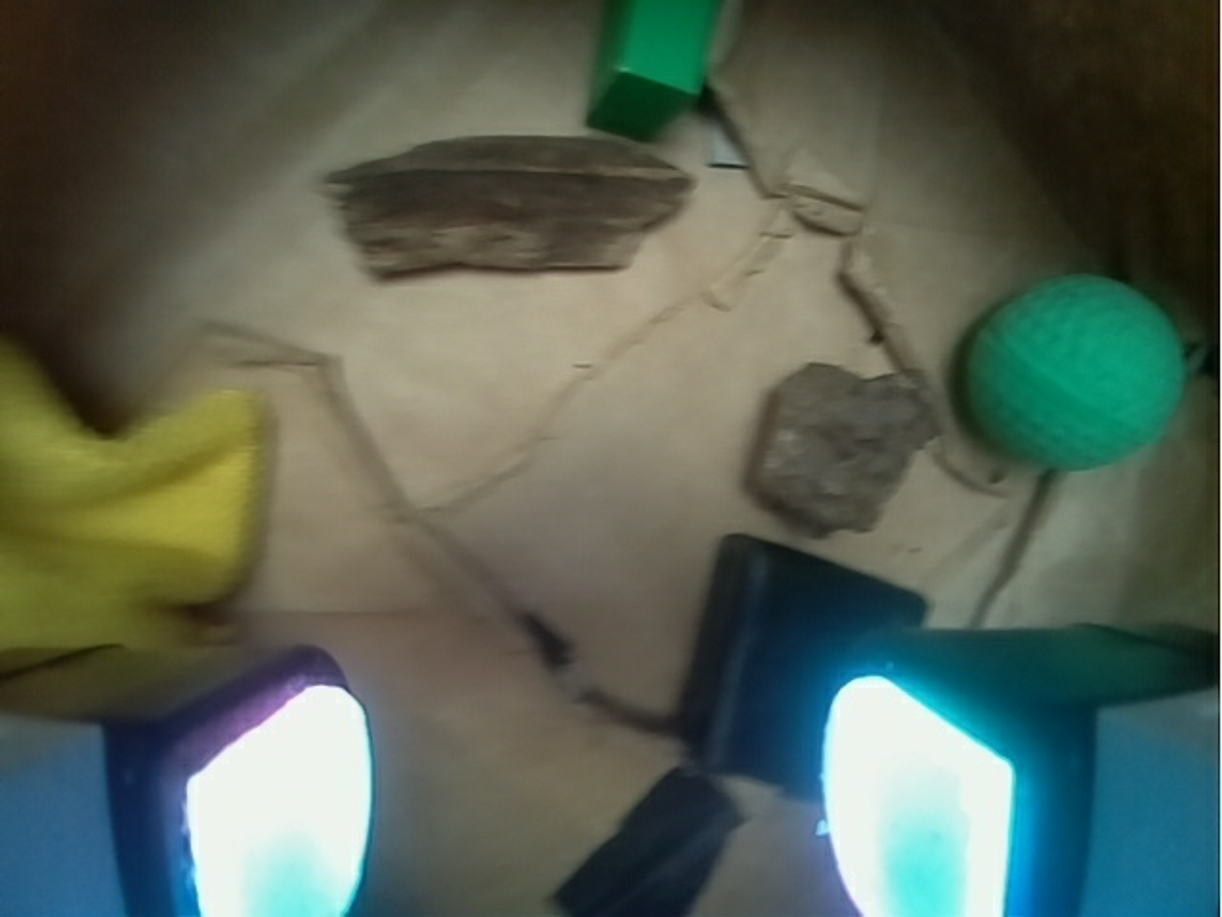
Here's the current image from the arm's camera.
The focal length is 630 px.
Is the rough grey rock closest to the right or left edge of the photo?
right

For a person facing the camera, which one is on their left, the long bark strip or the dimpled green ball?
the dimpled green ball

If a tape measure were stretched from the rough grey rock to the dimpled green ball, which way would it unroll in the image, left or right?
right

